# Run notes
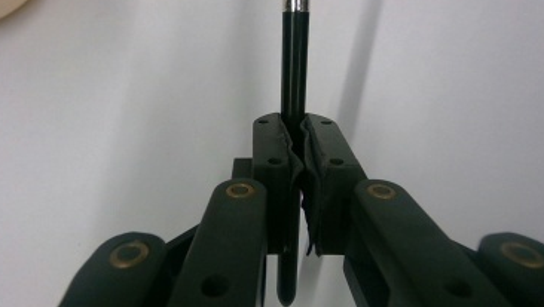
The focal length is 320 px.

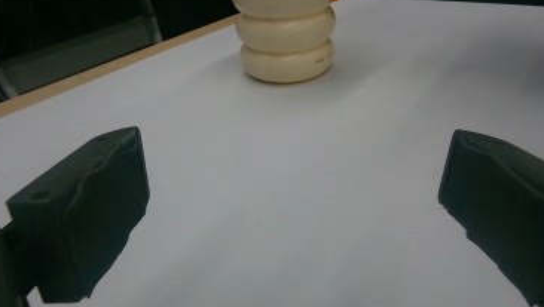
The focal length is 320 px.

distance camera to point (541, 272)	2.5 inches.
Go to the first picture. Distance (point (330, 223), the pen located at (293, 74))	1.6 inches.
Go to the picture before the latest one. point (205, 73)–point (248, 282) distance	4.5 inches.
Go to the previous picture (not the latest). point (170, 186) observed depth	5.7 inches.
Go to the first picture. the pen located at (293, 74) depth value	3.4 inches.
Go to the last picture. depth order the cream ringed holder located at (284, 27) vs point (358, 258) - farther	The cream ringed holder located at (284, 27).
